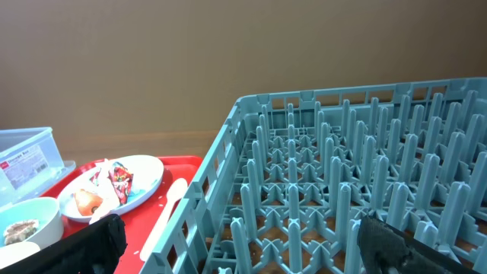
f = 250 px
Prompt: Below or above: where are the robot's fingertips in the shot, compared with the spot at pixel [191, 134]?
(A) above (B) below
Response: B

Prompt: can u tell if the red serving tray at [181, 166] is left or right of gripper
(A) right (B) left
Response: B

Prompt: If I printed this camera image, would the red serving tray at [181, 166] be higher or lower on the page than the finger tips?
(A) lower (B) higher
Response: B

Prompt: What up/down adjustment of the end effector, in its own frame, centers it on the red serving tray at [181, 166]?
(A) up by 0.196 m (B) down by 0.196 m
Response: B

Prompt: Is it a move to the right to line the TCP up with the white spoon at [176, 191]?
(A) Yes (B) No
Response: B

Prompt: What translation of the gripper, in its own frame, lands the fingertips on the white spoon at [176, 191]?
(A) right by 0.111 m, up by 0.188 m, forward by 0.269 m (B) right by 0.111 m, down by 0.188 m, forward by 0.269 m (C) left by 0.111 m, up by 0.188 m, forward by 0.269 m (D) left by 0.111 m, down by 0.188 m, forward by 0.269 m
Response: D

